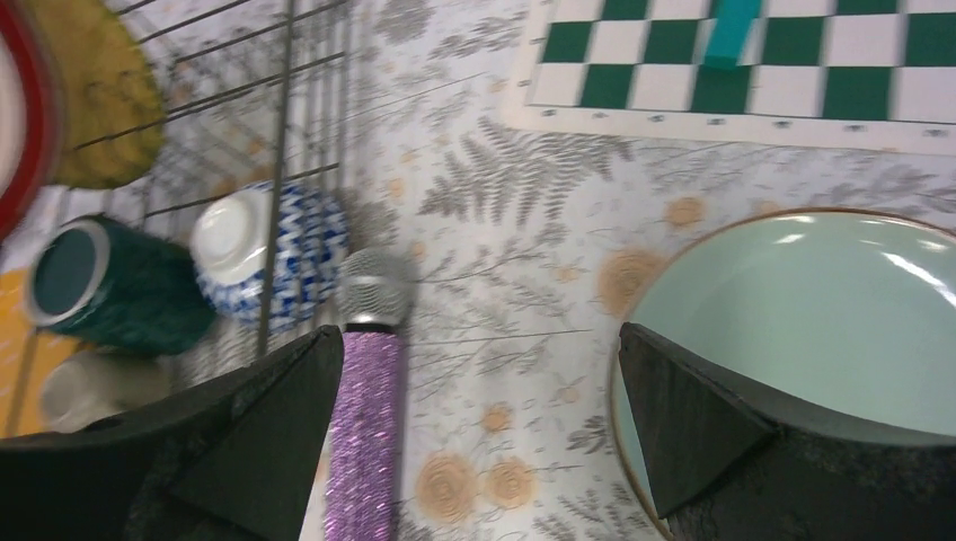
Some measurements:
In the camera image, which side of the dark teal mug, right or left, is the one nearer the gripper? Right.
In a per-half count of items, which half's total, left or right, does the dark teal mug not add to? Right.
